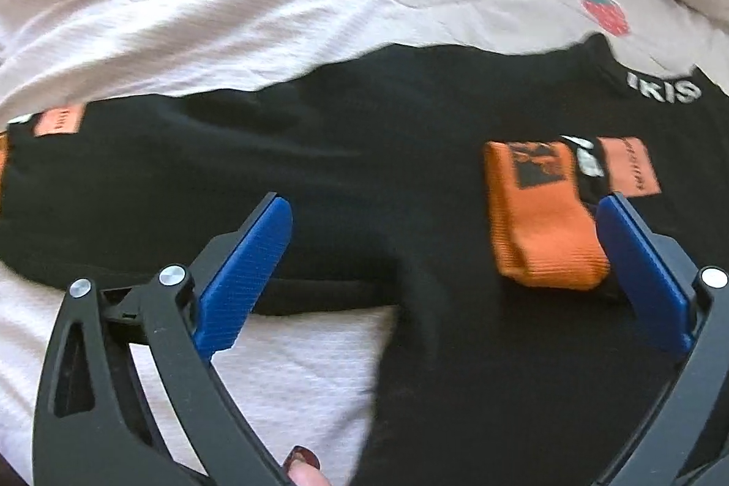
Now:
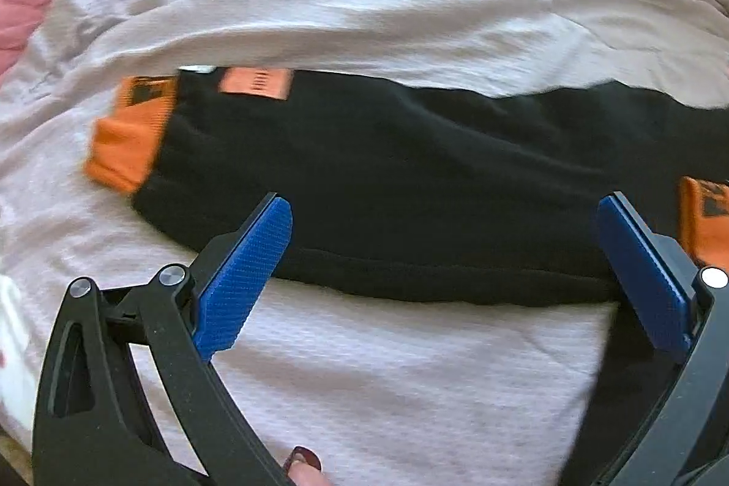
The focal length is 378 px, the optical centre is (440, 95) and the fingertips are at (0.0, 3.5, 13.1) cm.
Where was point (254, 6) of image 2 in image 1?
[59, 49]
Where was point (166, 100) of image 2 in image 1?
[2, 153]
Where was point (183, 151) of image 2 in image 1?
[14, 195]
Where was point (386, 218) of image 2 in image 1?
[140, 231]
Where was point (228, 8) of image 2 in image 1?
[41, 57]
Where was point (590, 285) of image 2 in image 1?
[349, 289]
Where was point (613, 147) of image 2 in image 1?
[378, 121]
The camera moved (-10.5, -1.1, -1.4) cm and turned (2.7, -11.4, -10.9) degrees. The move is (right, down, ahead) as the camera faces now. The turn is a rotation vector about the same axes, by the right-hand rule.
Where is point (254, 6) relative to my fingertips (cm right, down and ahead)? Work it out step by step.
In image 1: (59, 49)
Lens distortion: too large to triangulate
Estimated depth ≈ 24.0 cm
Right of the camera ≈ -13.2 cm
Down from the camera ≈ -6.3 cm
From the fingertips = (right, down, depth) - fingertips = (-13.2, -6.3, 24.0) - (0.0, 3.5, 13.1) = (-13.2, -9.8, 10.9) cm
Would closing now pinch that exact spot? no
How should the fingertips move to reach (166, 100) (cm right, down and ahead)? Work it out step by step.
In image 1: (2, 153)
Lens distortion: too large to triangulate
Estimated depth ≈ 18.4 cm
Right of the camera ≈ -16.5 cm
Down from the camera ≈ 0.3 cm
From the fingertips = (right, down, depth) - fingertips = (-16.5, 0.3, 18.4) - (0.0, 3.5, 13.1) = (-16.5, -3.2, 5.3) cm
Would closing now pinch that exact spot? no
